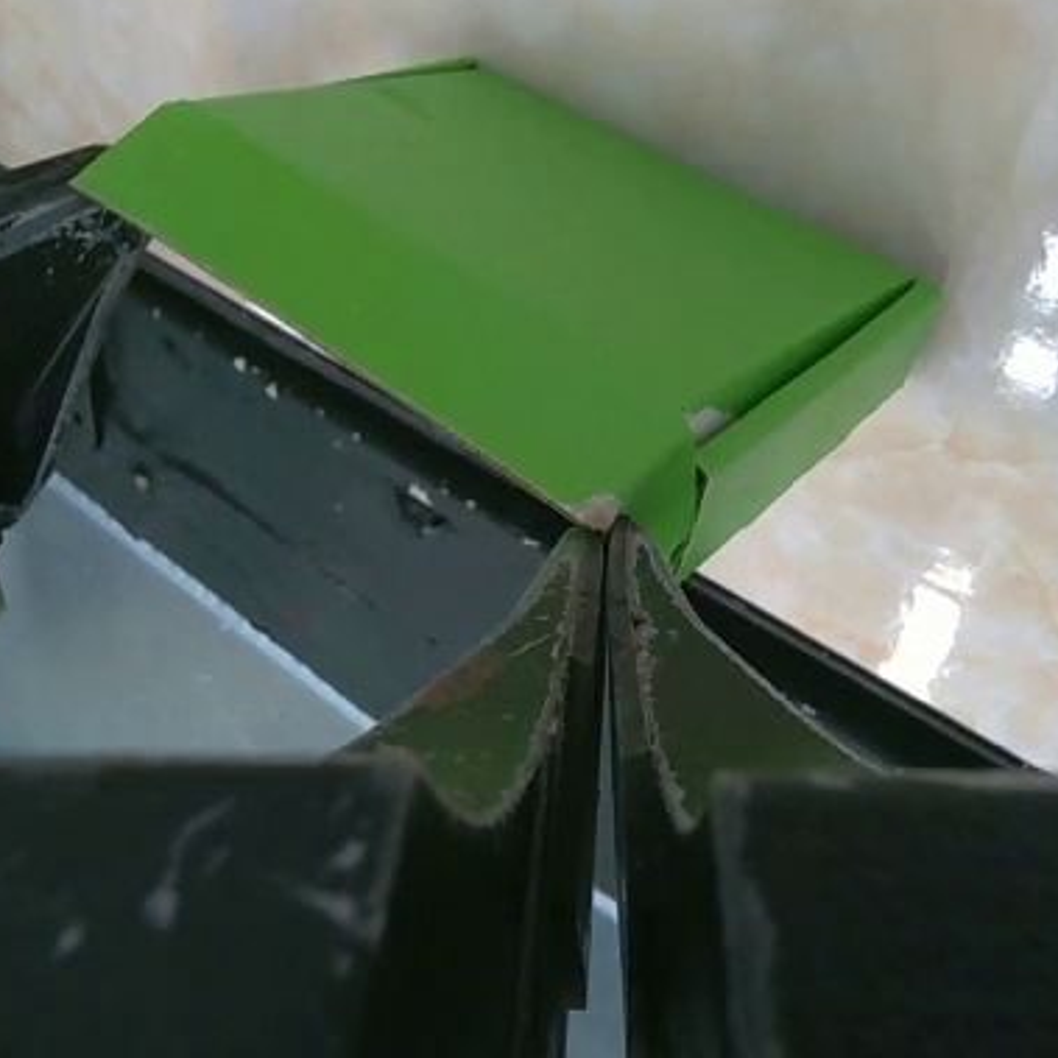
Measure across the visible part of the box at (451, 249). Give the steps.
Actual span ≈ 13.5 cm
Edge pixels: (164, 106), (836, 442)
Span in the image = √((836 - 164)² + (442 - 106)²) = 751 px
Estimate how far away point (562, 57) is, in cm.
24.4
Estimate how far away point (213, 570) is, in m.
0.418
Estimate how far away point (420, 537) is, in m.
0.339
